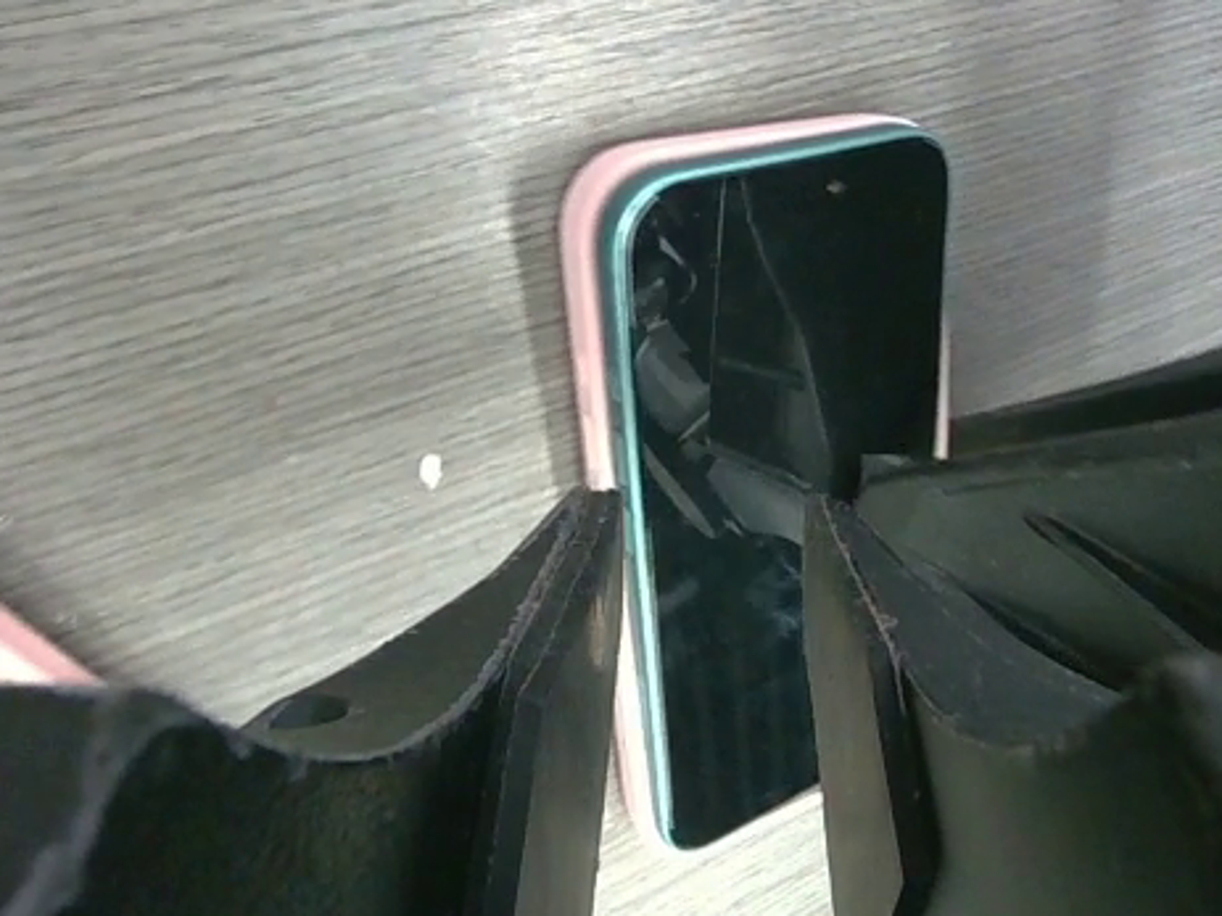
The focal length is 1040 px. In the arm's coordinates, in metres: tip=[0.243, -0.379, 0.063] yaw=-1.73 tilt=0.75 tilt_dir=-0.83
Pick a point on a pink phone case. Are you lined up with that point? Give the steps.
Pink phone case: at (616, 164)
Where the gripper would land if it went straight down: (621, 458)
Offset right in the picture ≈ 0.005 m
Offset up in the picture ≈ 0.046 m
Picture right, in the arm's axes = (cos(yaw), sin(yaw)) = (cos(-1.73), sin(-1.73)) = (-0.159, -0.987)
Picture up, in the arm's axes = (-sin(yaw), cos(yaw)) = (0.987, -0.159)
Move = offset right × picture right + offset up × picture up = 0.005 × (-0.159, -0.987) + 0.046 × (0.987, -0.159) = (0.045, -0.012) m
Target = tip + move = (0.243, -0.379) + (0.045, -0.012) = (0.288, -0.391) m
Length of the move = √(0.045² + (-0.012)²) = 0.047 m
Lined up (within 0.02 m)? 0.047 ≥ 0.02, so no
